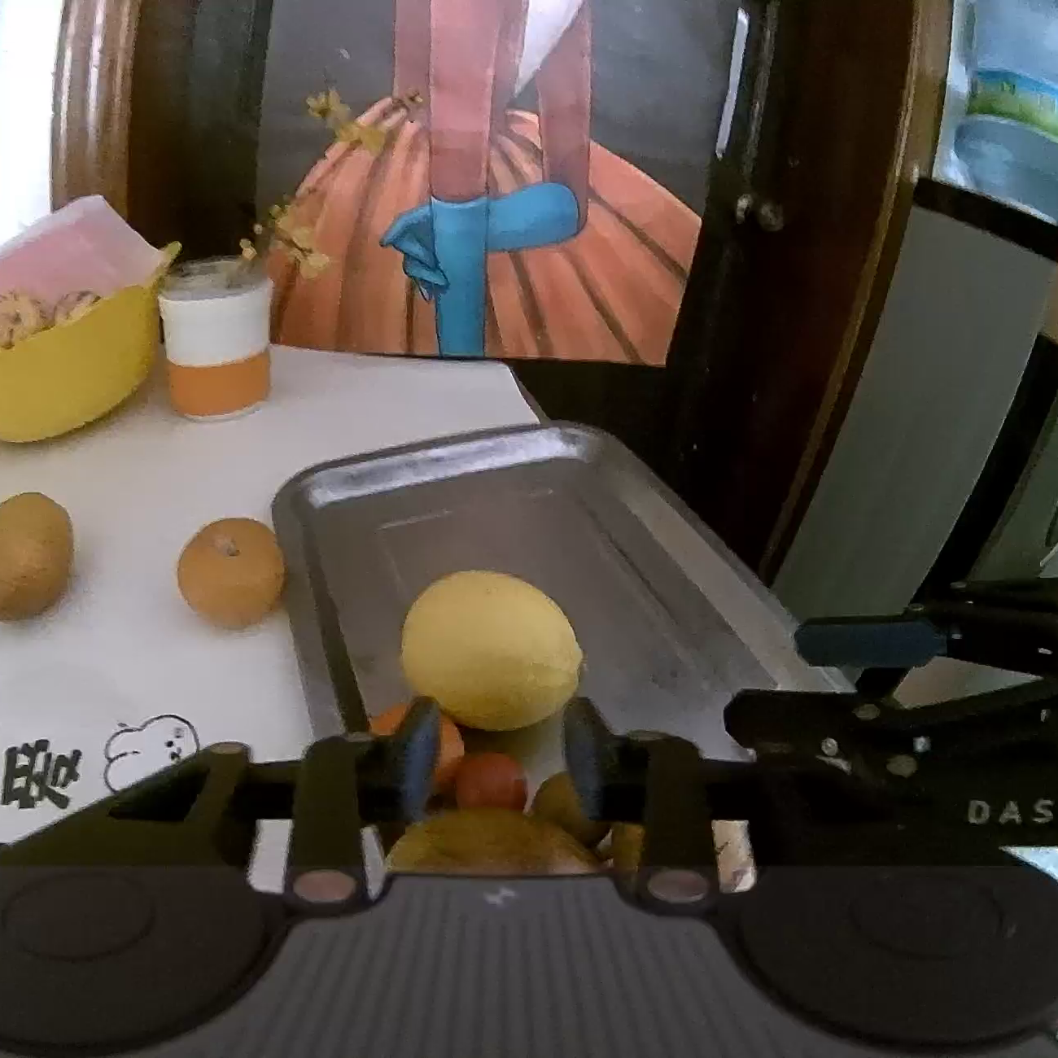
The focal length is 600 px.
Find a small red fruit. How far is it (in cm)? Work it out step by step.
Pixel: (491, 783)
Edge pixels: (454, 779), (526, 783)
Size in pixels = sqrt((526 - 454)**2 + (783 - 779)**2) = 72 px
Actual size ~ 2.4 cm
Distance = focal length * actual size / size in pixels = 600 * 2.4 / 72 = 20.0 cm
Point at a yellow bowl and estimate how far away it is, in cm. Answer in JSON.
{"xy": [47, 370], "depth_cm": 29.2}
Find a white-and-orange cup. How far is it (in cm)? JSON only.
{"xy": [218, 351], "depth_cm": 36.1}
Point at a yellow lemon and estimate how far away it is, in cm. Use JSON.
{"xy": [494, 651], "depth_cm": 19.5}
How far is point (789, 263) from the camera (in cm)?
73.0
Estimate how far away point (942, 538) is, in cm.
55.7
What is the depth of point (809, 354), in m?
0.735
